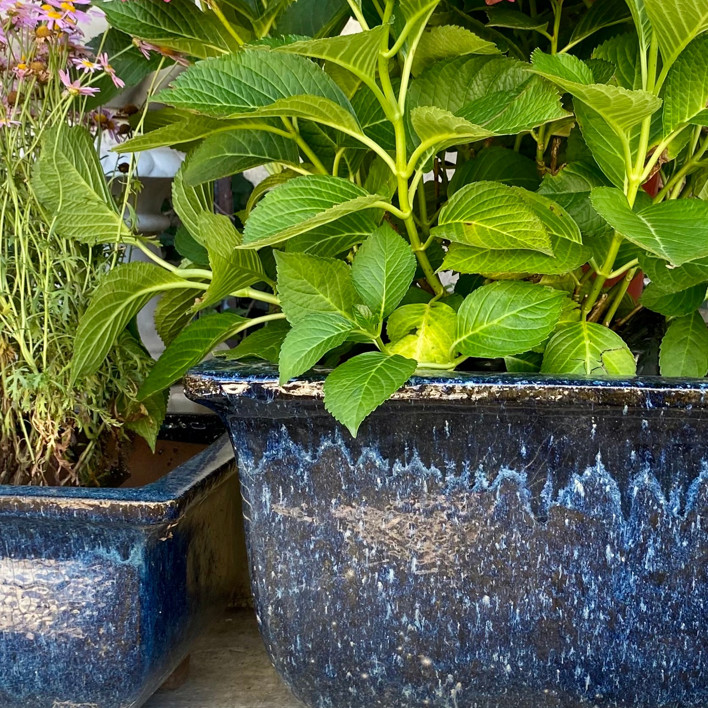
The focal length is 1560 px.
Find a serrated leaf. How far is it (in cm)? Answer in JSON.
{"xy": [253, 84], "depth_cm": 108.5}
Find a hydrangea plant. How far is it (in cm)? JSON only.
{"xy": [499, 82], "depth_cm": 116.6}
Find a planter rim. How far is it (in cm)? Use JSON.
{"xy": [593, 392], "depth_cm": 107.3}
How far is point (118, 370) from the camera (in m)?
1.321
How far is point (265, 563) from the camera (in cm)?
114.6
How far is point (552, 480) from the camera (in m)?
1.109
